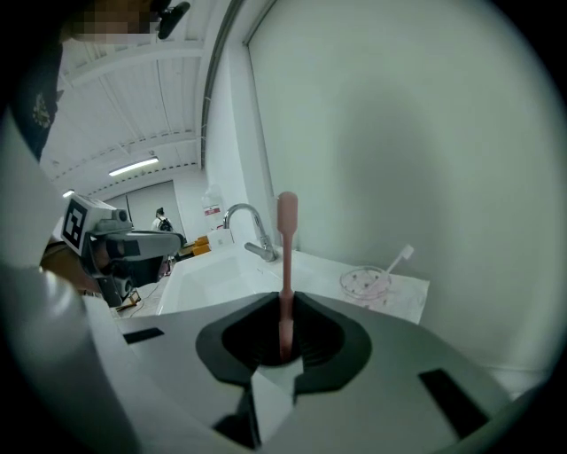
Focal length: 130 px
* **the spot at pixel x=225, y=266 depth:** 62.6 centimetres.
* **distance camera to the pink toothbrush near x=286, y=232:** 9.9 centimetres.
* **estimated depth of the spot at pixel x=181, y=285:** 47.5 centimetres.
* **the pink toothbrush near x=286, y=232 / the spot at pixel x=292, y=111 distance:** 63.8 centimetres.
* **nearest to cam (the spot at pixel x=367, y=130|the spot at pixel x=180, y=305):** The spot at pixel x=367, y=130.
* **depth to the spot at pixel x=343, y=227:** 44.3 centimetres.
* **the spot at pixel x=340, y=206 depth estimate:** 43.2 centimetres.
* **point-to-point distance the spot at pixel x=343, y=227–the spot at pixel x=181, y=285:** 70.9 centimetres.
